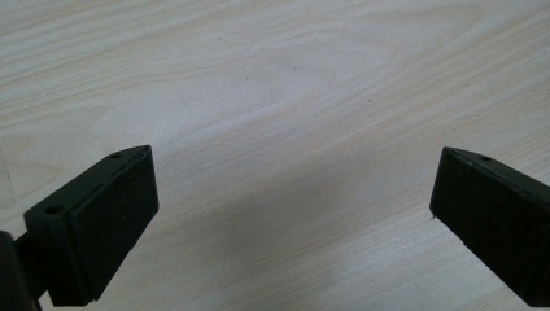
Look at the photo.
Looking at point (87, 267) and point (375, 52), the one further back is point (375, 52).
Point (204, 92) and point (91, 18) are 78 millimetres apart.
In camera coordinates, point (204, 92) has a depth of 150 millimetres.
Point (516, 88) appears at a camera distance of 155 millimetres.
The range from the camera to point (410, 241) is 138 millimetres.
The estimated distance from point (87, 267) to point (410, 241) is 134 millimetres.
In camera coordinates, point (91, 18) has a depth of 156 millimetres.
